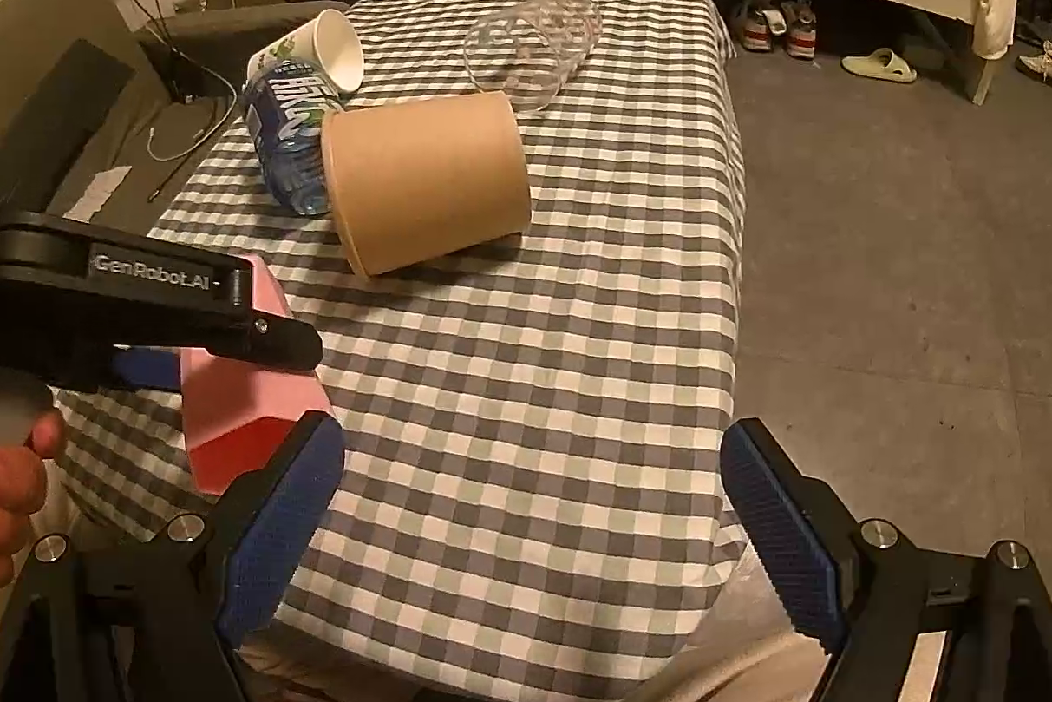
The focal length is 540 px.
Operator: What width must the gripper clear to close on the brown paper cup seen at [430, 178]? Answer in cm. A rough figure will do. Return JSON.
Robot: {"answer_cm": 9}
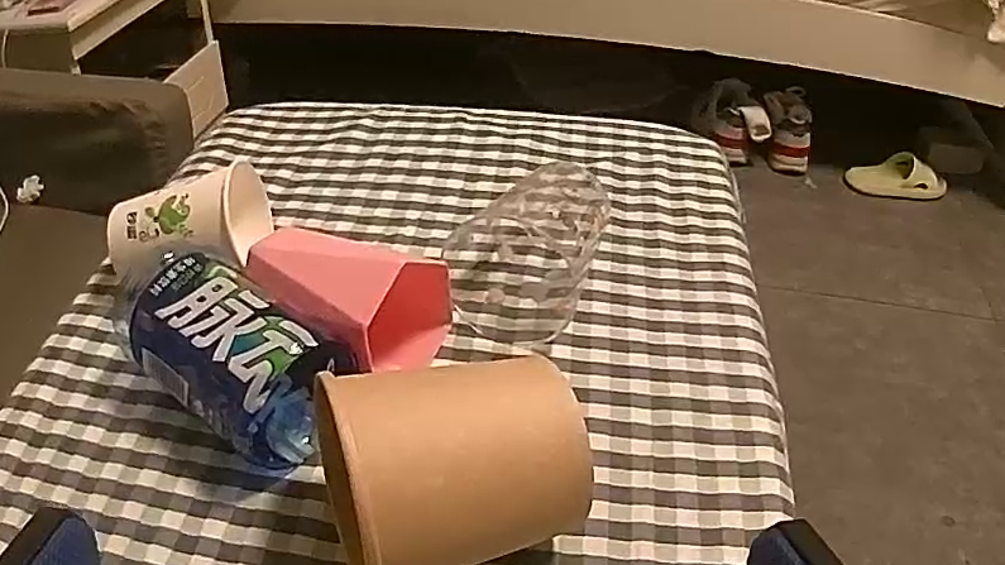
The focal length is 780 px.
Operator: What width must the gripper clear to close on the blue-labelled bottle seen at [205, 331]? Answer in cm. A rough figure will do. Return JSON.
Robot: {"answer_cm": 6}
